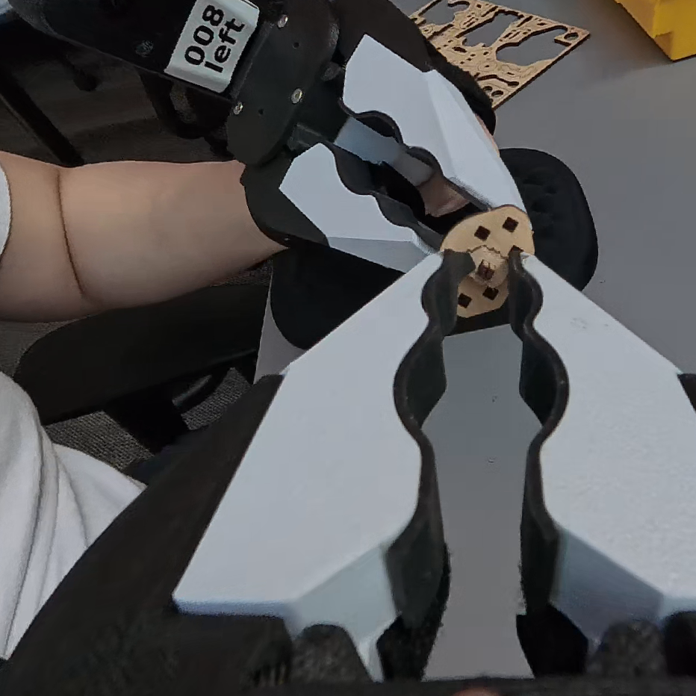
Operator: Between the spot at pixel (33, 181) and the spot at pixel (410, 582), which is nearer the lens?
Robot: The spot at pixel (410, 582) is nearer.
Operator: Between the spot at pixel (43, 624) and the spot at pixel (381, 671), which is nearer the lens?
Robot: The spot at pixel (43, 624) is nearer.
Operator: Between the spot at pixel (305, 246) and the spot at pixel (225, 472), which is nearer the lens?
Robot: The spot at pixel (225, 472) is nearer.
